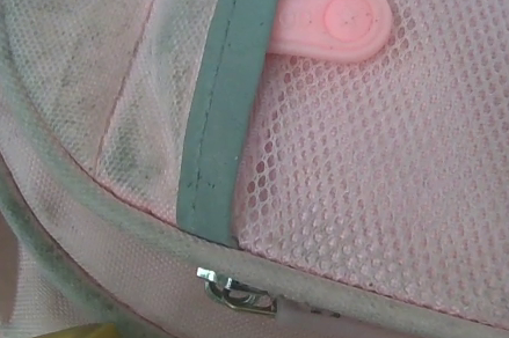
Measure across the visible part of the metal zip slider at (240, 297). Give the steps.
Actual span ≈ 1.6 cm
Edge pixels: (205, 283), (274, 310)
Span in the image = sqrt((274 - 205)^2 + (310 - 283)^2) = 74 px
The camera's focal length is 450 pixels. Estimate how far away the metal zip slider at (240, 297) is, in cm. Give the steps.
Distance from the camera = focal length * actual span / span in the image = 450 * 1.6 / 74 = 9.7 cm
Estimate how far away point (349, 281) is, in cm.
8.4
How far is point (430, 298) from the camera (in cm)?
8.2
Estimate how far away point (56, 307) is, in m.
0.105
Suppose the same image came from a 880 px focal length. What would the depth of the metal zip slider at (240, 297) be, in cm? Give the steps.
Distance from the camera = focal length * actual span / span in the image = 880 * 1.6 / 74 = 19.0 cm
